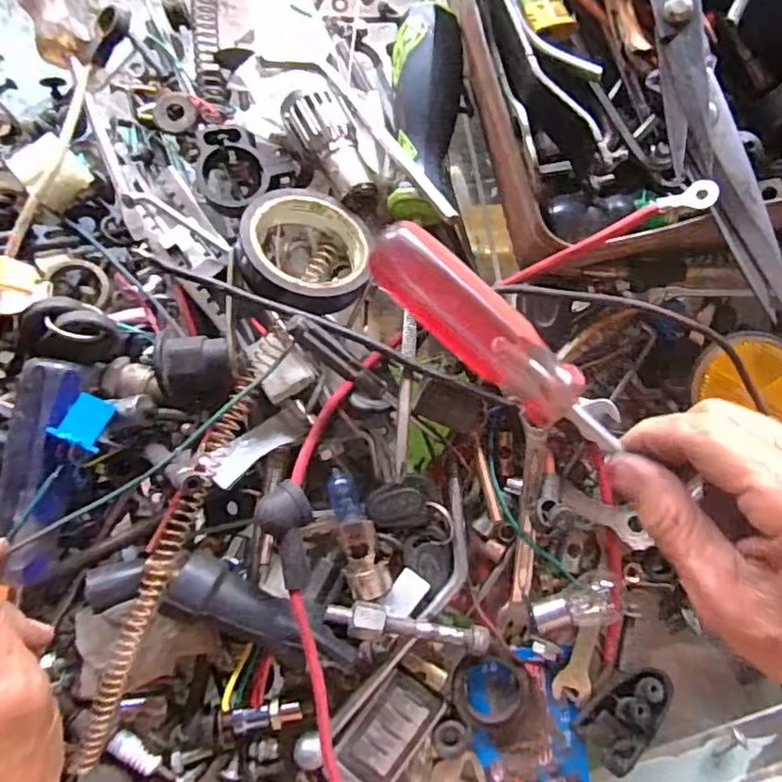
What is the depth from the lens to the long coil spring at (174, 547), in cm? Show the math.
Edge pixels: (265, 365), (72, 778)
Physical span across the view ≈ 19.2 cm
Apparent span = √((265 − 72)² + (778 − 365)²) = 456 px
Focal length ≈ 610 px
Depth = focal length × physical span ÷ apparent span = 610 × 19.2 ÷ 456 = 25.7 cm
